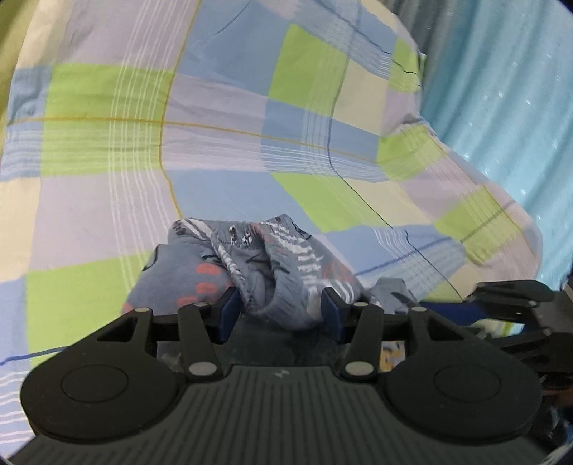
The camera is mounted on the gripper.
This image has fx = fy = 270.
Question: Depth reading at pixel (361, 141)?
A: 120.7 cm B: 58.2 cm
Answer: B: 58.2 cm

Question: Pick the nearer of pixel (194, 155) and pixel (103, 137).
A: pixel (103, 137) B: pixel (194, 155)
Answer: A: pixel (103, 137)

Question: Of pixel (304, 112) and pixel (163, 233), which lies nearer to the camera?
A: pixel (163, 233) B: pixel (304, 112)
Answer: A: pixel (163, 233)

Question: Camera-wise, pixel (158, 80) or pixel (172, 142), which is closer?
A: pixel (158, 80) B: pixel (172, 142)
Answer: A: pixel (158, 80)

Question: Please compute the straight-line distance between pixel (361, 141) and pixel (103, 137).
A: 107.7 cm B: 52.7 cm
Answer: B: 52.7 cm

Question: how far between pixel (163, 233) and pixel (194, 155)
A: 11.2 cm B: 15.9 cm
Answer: B: 15.9 cm

